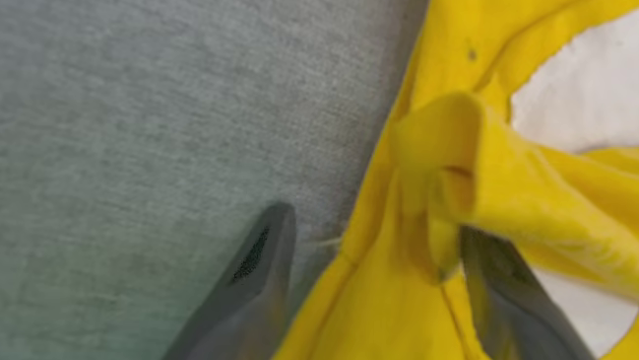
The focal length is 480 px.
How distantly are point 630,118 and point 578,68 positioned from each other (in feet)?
0.08

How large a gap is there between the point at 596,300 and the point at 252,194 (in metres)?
0.10

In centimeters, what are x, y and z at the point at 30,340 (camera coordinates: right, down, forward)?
(-5.2, 2.9, 8.9)

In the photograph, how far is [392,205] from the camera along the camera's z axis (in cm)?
10.4

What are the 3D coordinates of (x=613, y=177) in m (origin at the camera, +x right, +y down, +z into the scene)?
(0.073, -0.001, 0.113)

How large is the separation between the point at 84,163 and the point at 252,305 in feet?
0.13

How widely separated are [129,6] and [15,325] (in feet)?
0.20

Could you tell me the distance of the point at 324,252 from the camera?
107mm

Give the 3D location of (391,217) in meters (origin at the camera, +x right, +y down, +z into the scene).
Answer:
(0.016, 0.008, 0.104)

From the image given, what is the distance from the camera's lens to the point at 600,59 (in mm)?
120

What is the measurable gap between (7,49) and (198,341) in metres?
0.06

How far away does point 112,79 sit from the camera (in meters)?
0.09

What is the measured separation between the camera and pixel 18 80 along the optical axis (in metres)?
0.08

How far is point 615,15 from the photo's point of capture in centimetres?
12.0

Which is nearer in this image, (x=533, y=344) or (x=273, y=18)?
(x=533, y=344)

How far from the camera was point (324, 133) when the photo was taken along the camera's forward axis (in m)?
0.10

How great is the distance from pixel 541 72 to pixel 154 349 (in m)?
0.11

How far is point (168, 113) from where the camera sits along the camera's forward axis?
0.09 metres

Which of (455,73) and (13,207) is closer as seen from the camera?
(13,207)

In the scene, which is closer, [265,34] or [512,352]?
[512,352]

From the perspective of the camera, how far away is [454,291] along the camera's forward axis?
0.359ft
